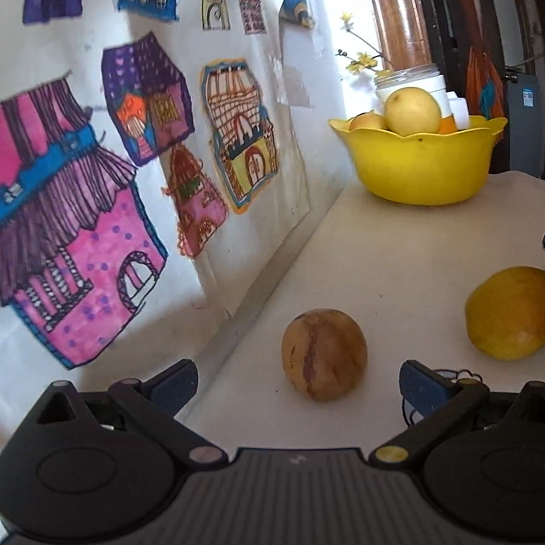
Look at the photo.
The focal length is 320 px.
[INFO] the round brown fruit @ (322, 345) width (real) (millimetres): 46
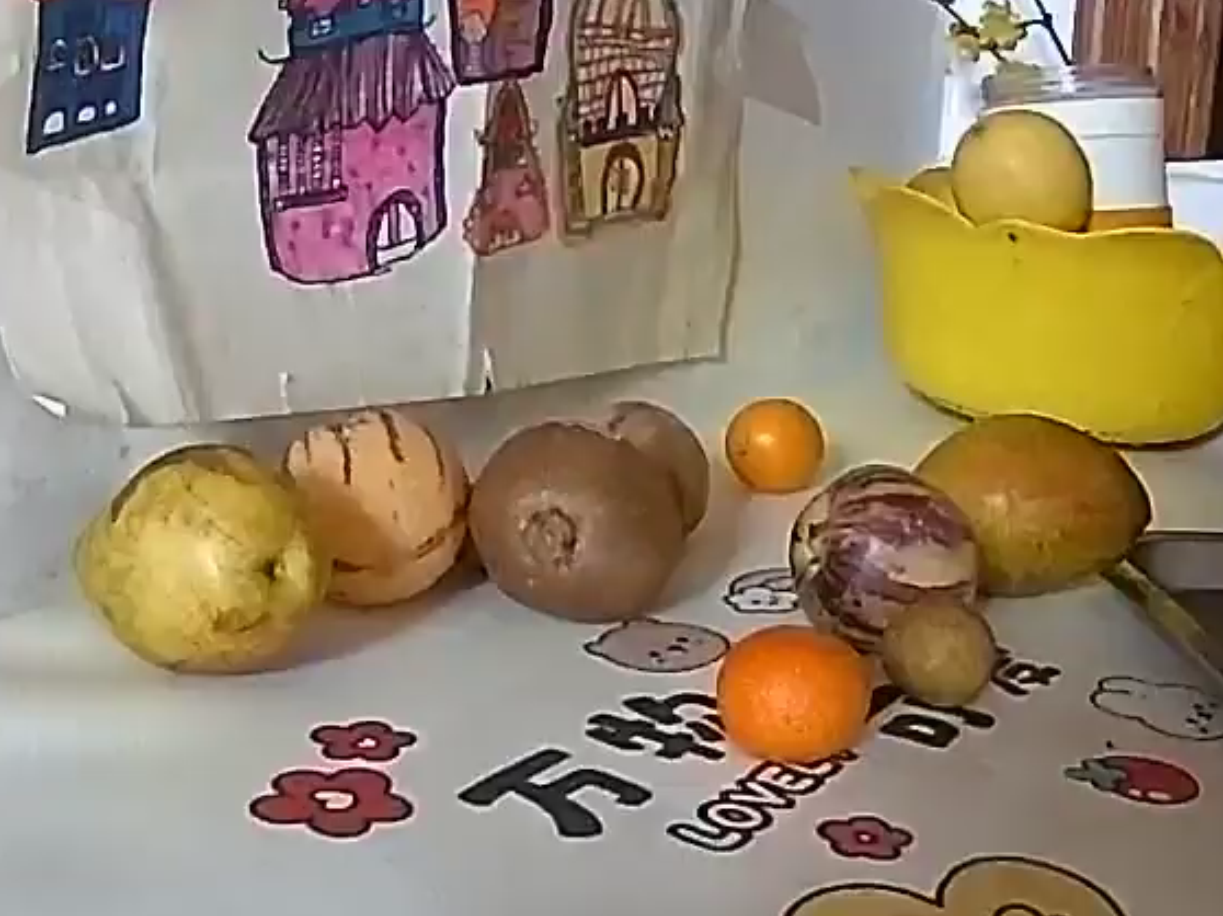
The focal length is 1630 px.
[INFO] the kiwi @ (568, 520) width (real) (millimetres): 54
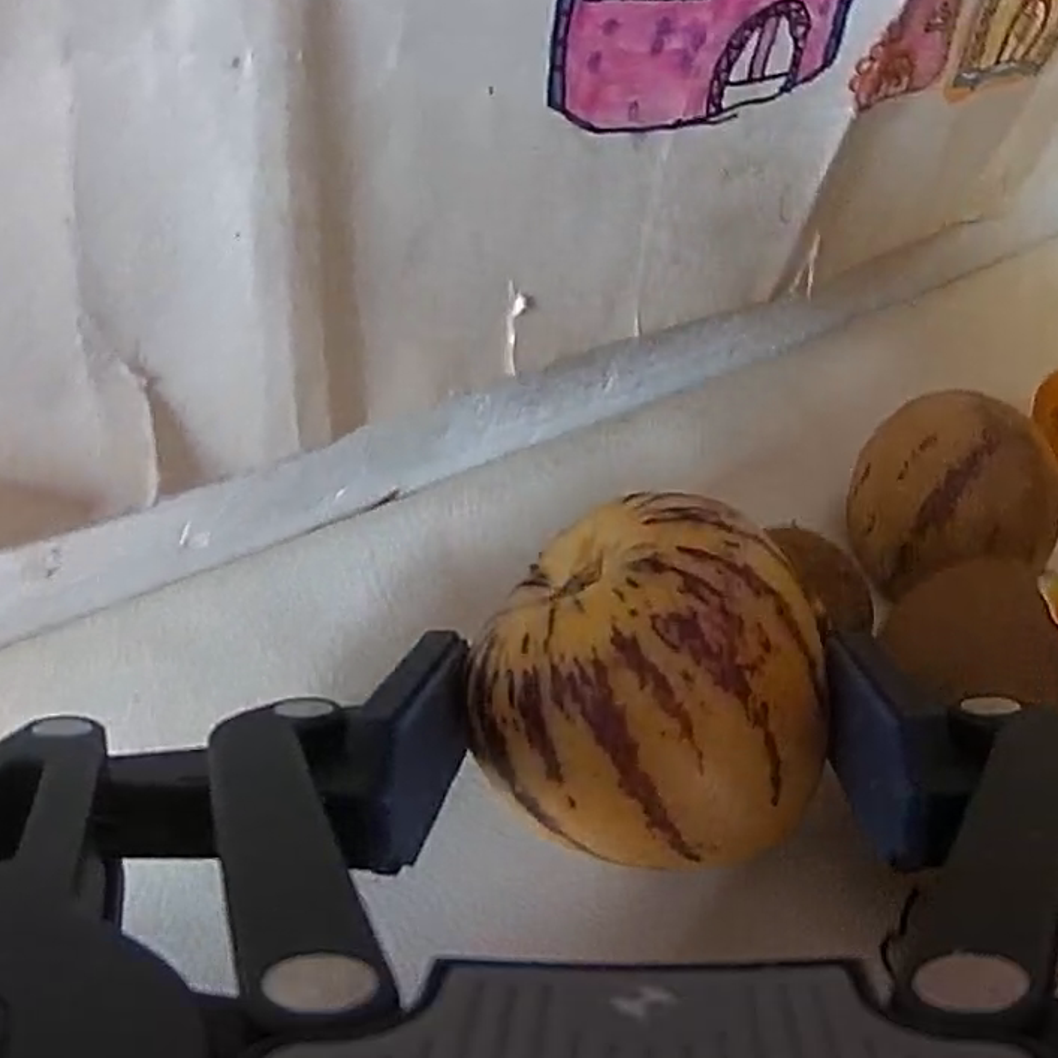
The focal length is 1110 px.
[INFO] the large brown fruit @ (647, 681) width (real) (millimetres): 45
